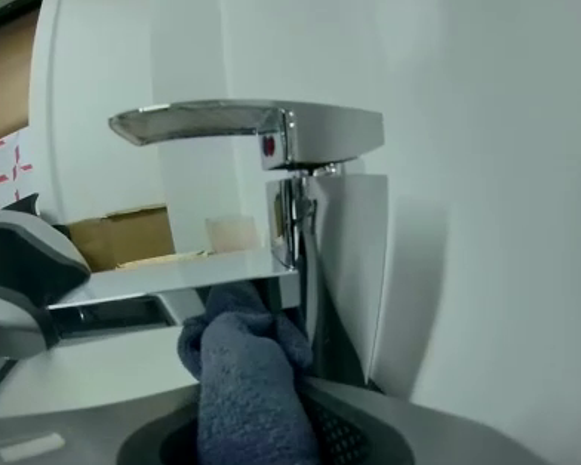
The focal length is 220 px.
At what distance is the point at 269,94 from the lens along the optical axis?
30.0 cm

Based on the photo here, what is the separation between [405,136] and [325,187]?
0.242ft

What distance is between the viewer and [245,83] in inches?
15.59

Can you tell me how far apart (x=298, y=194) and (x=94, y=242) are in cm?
95.5

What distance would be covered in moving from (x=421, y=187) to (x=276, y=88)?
0.803 feet

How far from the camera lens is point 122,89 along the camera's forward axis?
0.654m

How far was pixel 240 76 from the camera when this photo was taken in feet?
1.358

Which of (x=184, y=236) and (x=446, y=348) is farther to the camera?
(x=184, y=236)

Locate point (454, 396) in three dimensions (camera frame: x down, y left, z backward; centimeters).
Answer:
(8.7, -9.5, -9.1)

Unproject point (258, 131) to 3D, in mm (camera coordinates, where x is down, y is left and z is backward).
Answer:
(-50, 15, -106)

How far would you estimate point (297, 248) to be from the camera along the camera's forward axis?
95 millimetres

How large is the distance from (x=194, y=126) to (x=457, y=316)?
0.148m

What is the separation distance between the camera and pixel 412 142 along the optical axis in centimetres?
11.7

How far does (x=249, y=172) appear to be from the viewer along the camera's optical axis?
1.497 feet

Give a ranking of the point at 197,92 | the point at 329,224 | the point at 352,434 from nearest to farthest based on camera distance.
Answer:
1. the point at 352,434
2. the point at 329,224
3. the point at 197,92

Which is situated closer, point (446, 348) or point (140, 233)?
point (446, 348)

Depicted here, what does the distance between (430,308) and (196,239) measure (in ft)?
1.824

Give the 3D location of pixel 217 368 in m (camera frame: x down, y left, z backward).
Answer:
(0.051, 0.027, -0.072)

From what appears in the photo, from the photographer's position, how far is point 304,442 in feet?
0.184

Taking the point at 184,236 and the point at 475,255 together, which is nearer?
the point at 475,255

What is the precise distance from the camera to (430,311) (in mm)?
112

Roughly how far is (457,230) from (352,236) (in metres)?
0.057

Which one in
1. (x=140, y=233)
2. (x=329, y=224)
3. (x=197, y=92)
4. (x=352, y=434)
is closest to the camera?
(x=352, y=434)
